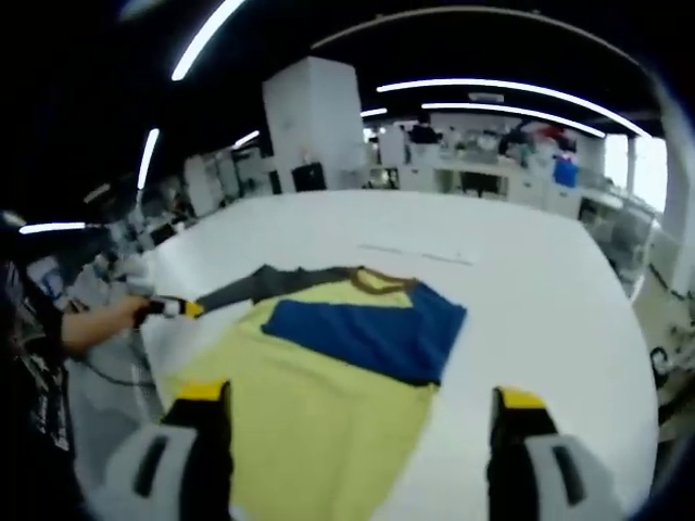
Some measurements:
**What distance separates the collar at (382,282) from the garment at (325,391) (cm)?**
Around 23.5 cm.

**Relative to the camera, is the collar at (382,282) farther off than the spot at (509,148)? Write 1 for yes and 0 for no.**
0

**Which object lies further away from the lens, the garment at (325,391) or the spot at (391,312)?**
The spot at (391,312).

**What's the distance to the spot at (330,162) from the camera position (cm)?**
Around 245.4 cm.

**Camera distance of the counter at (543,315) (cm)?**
Around 28.7 cm.

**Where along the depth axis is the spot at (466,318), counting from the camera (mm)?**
Around 322 mm.

